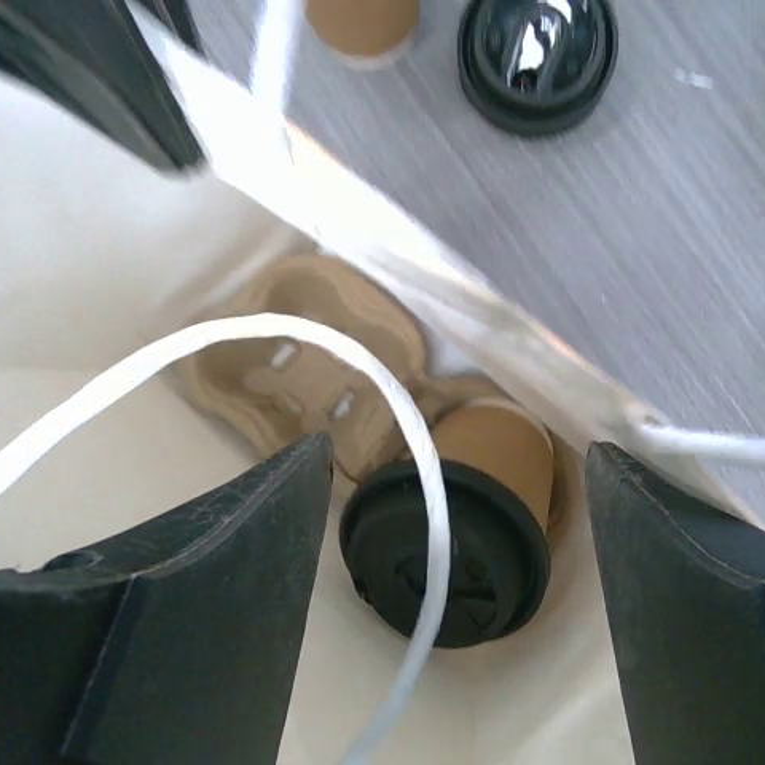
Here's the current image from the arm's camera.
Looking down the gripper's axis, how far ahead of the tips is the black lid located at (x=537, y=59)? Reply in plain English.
That'd be 10.4 in.
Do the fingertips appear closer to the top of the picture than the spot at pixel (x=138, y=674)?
Yes.
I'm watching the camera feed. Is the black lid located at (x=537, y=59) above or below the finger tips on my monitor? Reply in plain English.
In the 2D image, the black lid located at (x=537, y=59) is above the finger tips.
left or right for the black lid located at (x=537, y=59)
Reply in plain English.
Right, judging by the image.
